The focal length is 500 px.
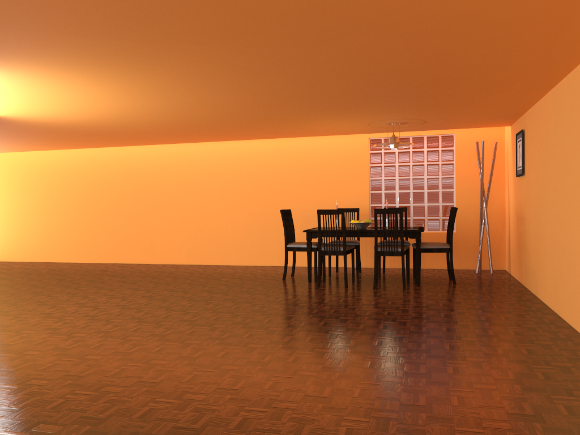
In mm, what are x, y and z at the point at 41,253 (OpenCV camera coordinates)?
(-3978, 575, 8027)

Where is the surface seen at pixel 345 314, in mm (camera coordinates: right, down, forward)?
(428, 749, 3894)

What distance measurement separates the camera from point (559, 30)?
8.36 feet

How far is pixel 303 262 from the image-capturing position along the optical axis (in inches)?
272

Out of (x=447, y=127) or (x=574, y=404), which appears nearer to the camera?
(x=574, y=404)

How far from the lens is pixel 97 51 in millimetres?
2758

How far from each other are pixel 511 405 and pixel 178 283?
4092 millimetres

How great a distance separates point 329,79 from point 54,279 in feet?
14.4

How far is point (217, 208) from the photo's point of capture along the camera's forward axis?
23.7 feet

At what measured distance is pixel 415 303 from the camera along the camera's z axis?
4.24 m

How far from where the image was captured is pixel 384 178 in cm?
660

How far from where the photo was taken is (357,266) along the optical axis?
580 cm

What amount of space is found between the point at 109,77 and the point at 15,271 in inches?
187

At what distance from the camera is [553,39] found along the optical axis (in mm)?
2680

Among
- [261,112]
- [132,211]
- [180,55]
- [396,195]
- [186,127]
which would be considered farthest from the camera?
[132,211]

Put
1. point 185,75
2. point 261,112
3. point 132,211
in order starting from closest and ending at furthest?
point 185,75 → point 261,112 → point 132,211

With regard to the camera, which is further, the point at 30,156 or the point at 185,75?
the point at 30,156

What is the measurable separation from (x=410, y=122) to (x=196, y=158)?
327 centimetres

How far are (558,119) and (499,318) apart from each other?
59.8 inches

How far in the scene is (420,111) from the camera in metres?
4.76

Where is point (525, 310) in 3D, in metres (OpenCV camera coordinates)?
(1.85, 0.72, 3.93)

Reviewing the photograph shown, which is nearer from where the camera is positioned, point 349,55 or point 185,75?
point 349,55

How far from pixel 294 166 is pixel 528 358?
4.58 metres
